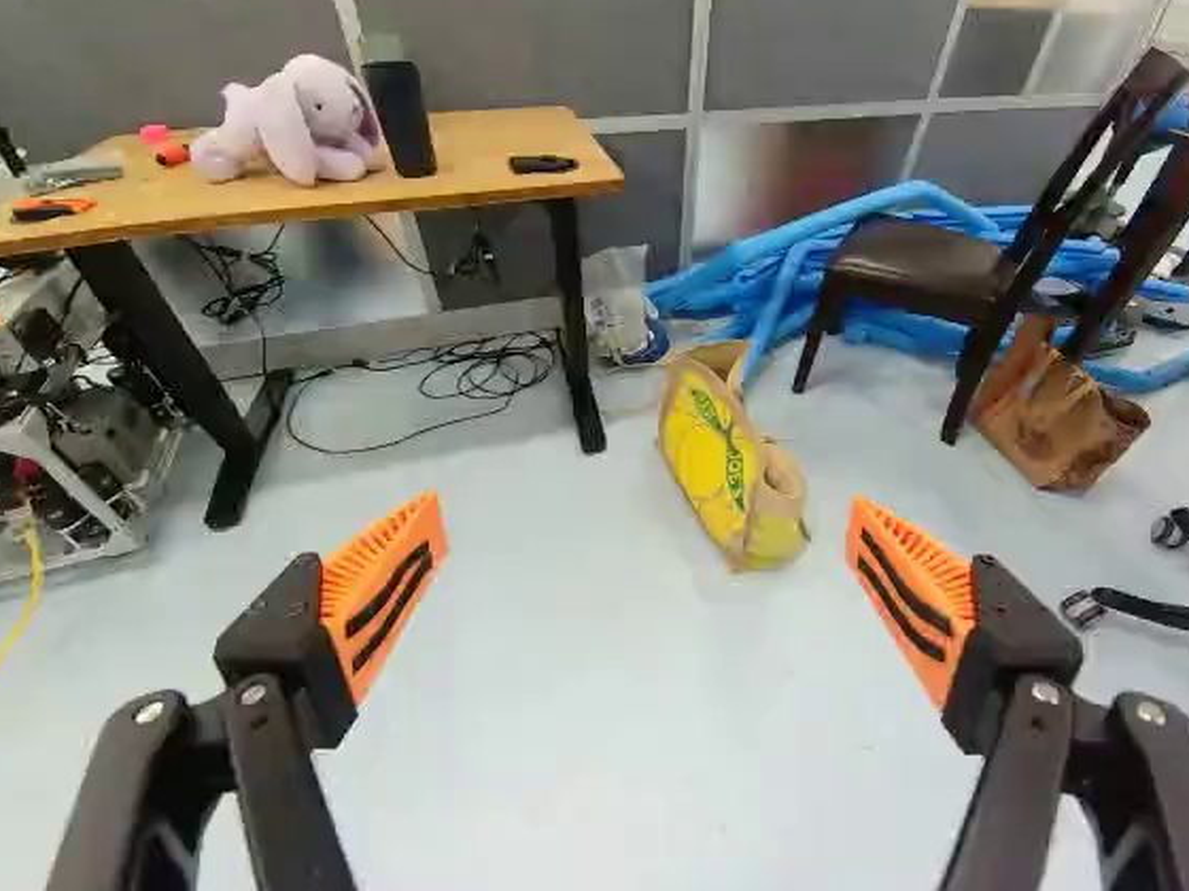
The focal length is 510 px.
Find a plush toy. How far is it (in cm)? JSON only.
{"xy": [294, 124], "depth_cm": 79.4}
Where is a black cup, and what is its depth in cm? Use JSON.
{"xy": [400, 115], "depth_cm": 83.7}
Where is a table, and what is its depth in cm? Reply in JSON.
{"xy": [508, 160], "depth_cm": 99.1}
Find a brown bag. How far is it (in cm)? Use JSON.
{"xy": [1054, 408], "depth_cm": 123.8}
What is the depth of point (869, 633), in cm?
101.4
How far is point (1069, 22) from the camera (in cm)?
164.4
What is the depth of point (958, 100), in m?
1.719
